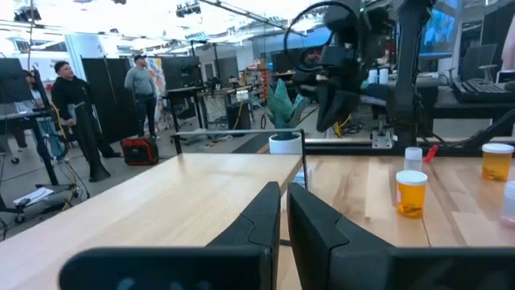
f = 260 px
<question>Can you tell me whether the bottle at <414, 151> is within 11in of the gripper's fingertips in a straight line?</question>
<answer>Nope.</answer>
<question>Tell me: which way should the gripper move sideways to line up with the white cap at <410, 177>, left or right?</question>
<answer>Right.</answer>
